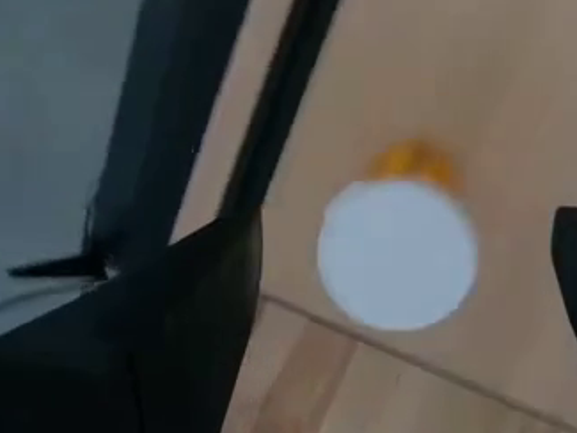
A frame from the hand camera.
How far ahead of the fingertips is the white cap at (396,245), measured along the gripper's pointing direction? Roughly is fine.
Depth-wise, along the approach, the white cap at (396,245) lies in front of the fingers by 4 centimeters.
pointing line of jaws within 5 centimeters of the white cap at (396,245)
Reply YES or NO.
YES
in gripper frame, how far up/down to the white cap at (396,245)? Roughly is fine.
The up/down move of the end effector in its own frame that lines it up with the white cap at (396,245) is 3 centimeters down.
